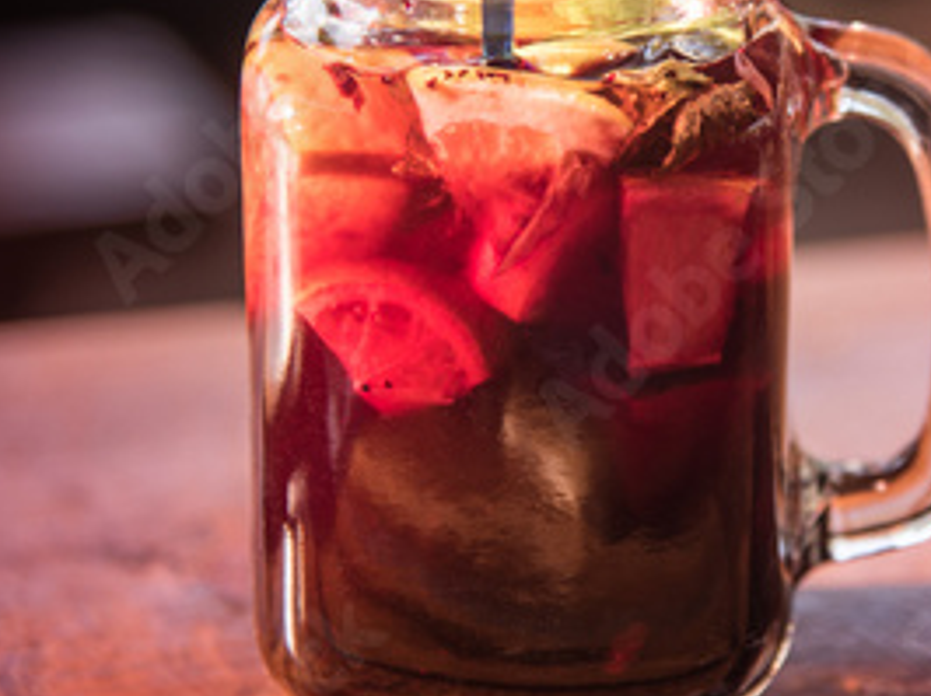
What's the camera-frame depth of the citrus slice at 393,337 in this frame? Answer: roughly 424 millimeters
